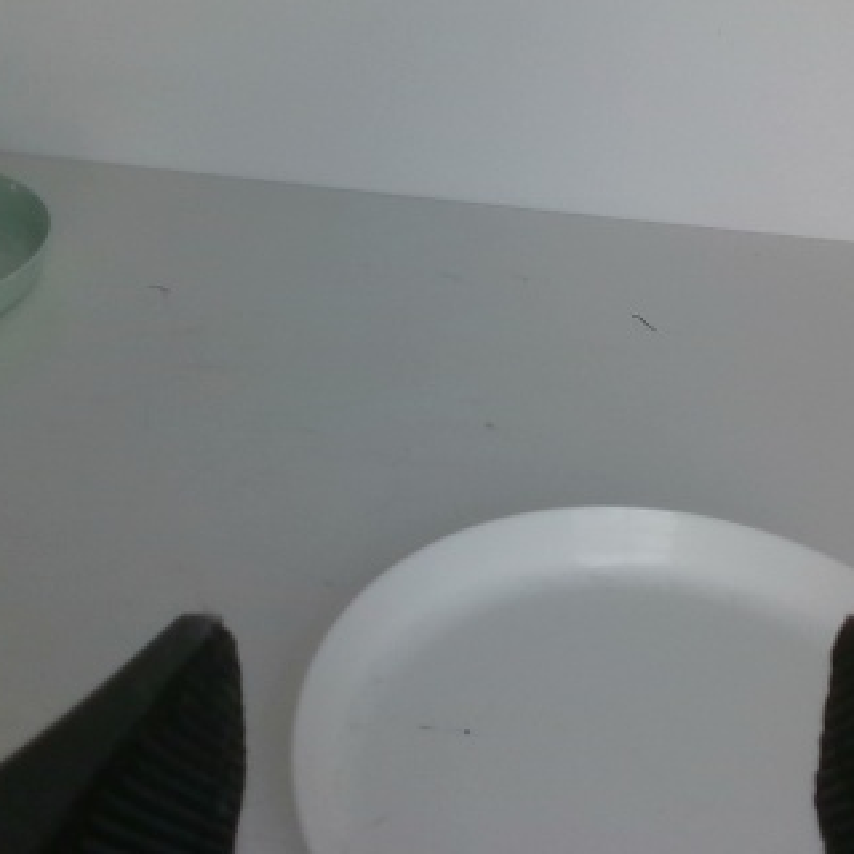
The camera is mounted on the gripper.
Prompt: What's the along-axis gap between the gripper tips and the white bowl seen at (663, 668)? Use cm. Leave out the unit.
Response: 20.2

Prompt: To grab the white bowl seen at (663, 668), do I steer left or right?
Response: right

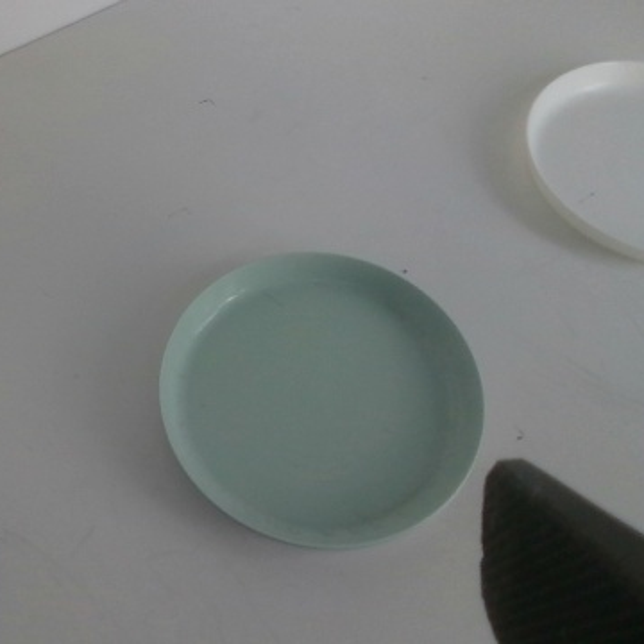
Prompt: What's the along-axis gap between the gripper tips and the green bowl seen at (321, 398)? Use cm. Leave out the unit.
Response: 35.7

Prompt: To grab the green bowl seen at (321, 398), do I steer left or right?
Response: right

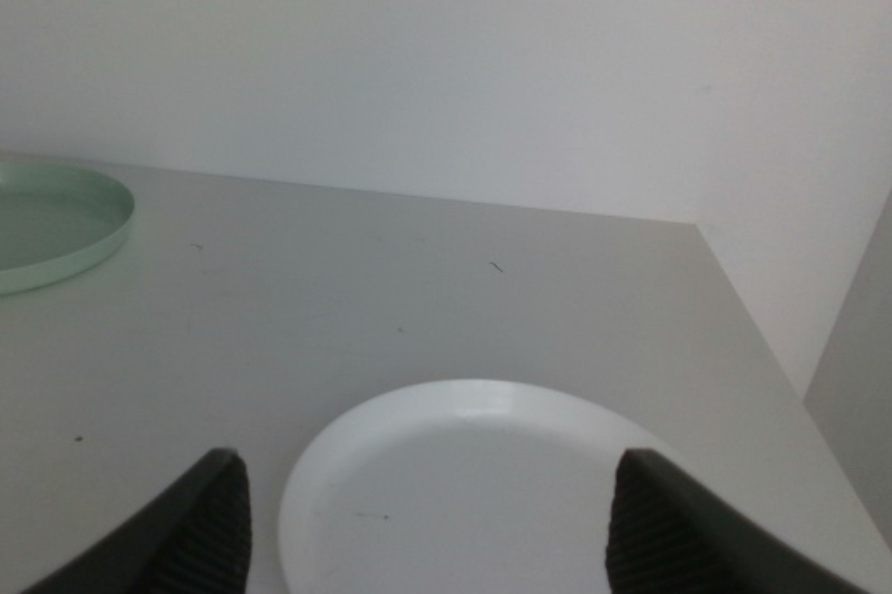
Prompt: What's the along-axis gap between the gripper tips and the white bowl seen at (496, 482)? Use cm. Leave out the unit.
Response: 20.3

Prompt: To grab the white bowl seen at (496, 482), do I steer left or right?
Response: right

